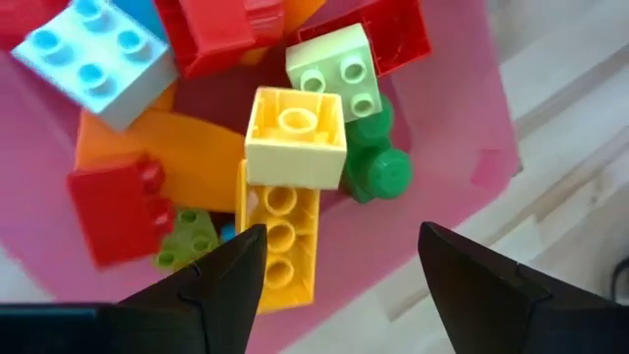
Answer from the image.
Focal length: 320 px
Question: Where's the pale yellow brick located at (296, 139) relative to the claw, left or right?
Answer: Left.

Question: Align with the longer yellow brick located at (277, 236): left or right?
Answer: Left.

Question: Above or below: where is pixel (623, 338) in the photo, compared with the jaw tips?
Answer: Below.

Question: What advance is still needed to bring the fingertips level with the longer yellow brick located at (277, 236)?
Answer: Approximately 2.1 centimetres.

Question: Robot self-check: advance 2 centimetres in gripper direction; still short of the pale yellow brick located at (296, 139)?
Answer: No.

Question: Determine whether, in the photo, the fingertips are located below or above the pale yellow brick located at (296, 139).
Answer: Below.

